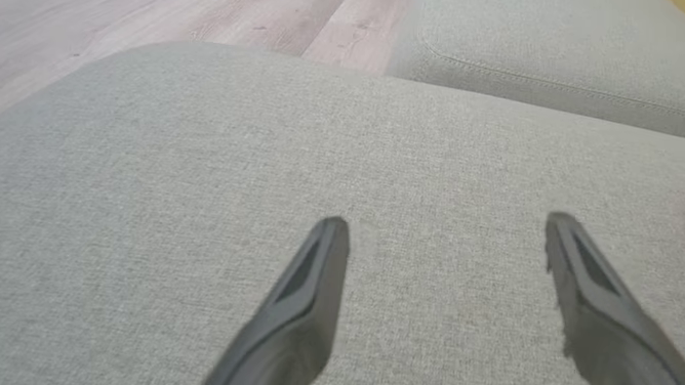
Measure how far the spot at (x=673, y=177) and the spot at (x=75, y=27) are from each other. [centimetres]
134.4 cm
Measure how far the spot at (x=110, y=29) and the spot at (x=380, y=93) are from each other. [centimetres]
111.4 cm
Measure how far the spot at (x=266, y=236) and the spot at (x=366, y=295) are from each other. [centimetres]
6.0 cm
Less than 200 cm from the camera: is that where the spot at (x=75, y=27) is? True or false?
true
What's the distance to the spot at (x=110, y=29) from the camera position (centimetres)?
130.7 cm
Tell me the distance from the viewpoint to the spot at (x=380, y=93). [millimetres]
406 mm
